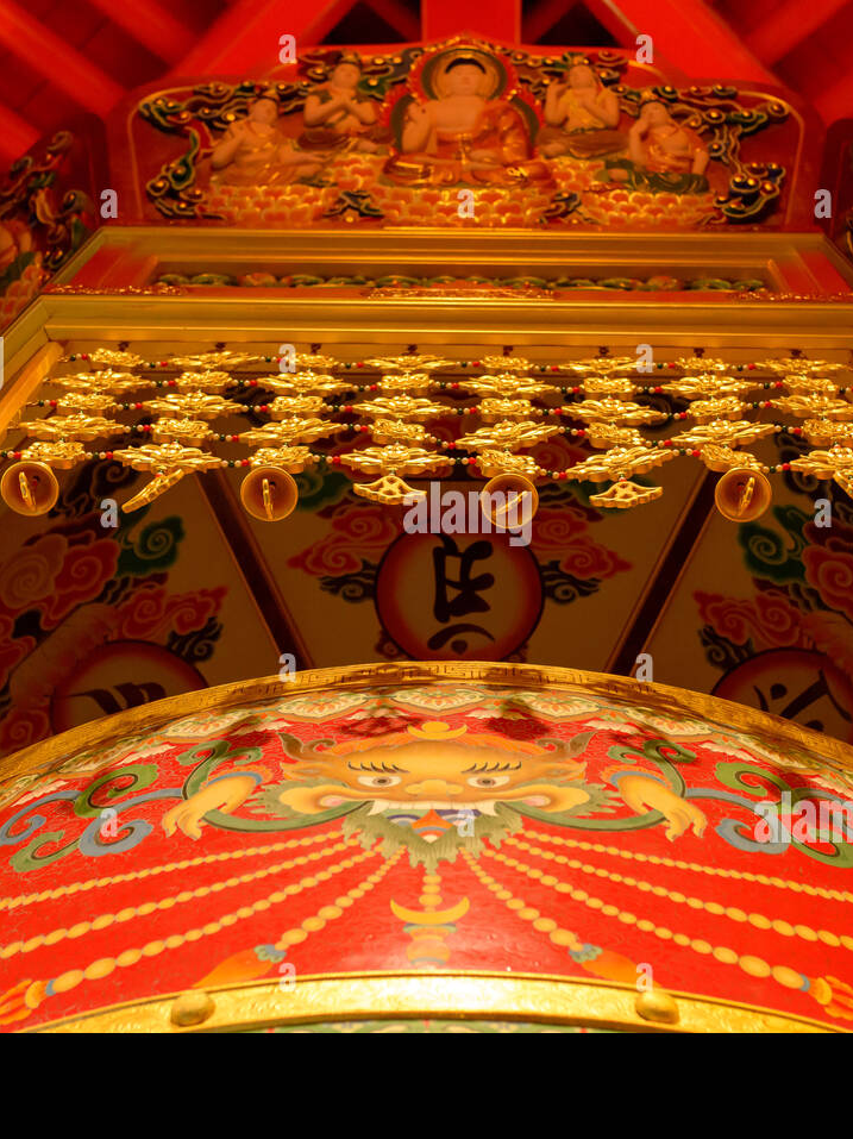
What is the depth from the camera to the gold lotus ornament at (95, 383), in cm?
226.4
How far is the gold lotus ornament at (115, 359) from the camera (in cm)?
237.7
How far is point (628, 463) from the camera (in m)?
1.94
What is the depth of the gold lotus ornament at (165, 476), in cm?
195.8
